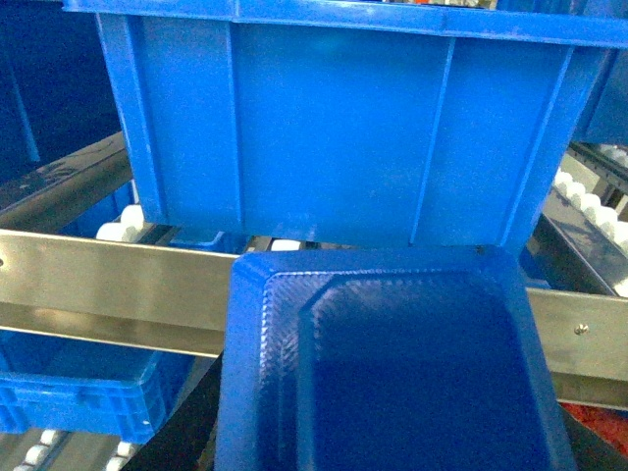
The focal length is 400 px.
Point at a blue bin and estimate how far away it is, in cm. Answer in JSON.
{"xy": [356, 123], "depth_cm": 25.4}
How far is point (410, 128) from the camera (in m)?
0.252
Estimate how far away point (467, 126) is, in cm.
25.0
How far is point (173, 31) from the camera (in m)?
0.237
